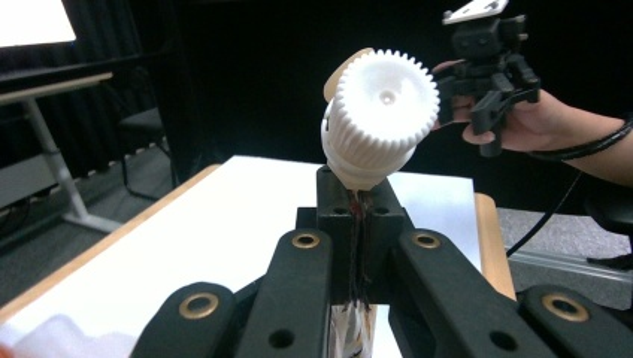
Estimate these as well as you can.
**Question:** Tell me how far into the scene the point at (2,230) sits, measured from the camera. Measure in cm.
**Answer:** About 167.9 cm

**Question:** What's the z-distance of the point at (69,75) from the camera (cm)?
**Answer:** About 106.6 cm

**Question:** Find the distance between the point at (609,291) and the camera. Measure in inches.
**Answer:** About 43.7 in

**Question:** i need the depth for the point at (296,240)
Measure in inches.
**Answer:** About 2.9 in

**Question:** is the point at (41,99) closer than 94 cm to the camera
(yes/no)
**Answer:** No

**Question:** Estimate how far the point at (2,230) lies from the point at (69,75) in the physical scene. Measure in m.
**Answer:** About 1.191 m

